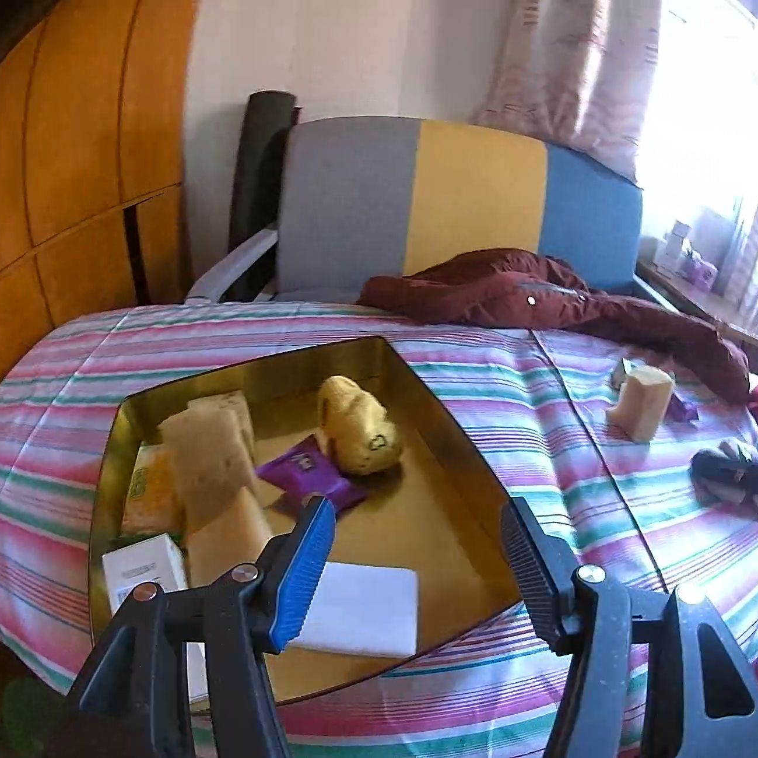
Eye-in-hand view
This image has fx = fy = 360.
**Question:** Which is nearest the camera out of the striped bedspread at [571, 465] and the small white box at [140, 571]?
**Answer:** the small white box

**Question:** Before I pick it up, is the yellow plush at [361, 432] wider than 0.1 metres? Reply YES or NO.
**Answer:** NO

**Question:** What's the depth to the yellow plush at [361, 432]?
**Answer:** roughly 25.5 centimetres

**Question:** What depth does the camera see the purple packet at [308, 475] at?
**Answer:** roughly 24.4 centimetres

